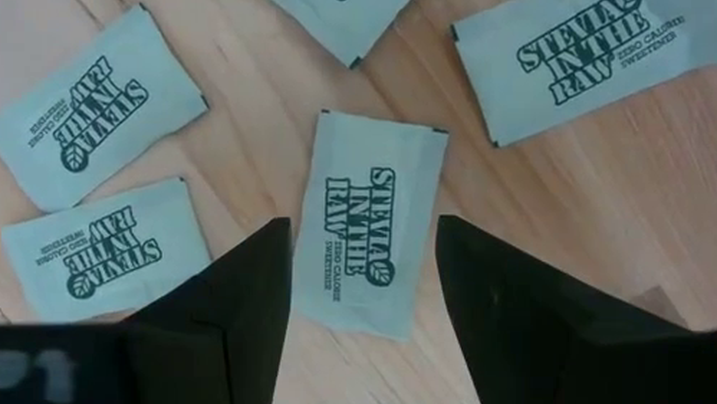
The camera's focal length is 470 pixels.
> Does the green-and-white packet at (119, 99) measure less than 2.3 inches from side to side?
yes
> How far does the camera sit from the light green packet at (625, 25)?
4.5 inches
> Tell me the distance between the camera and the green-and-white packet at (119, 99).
5.2 inches
